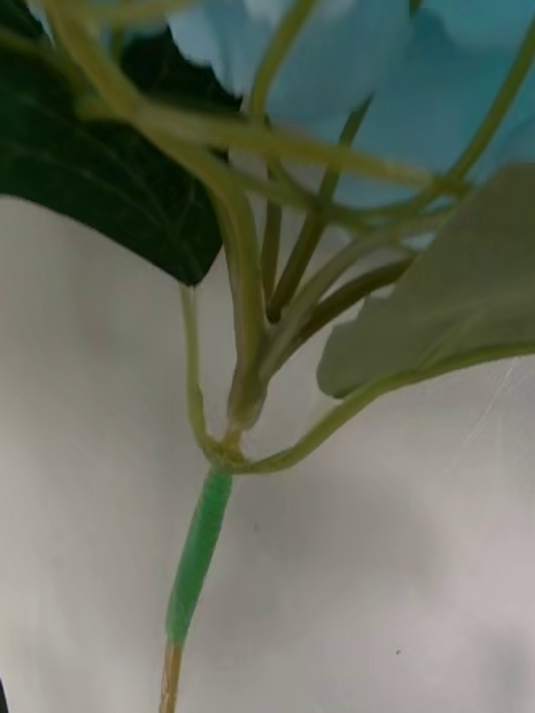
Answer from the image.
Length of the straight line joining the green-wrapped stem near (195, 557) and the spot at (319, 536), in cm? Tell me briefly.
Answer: 2.5 centimetres
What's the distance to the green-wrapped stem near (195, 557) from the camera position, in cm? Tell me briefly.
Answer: 12.5 centimetres or so.
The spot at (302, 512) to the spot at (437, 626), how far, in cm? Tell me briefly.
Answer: I'd say 3.7 centimetres.
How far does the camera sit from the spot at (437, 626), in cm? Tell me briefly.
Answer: 12.6 centimetres from the camera.
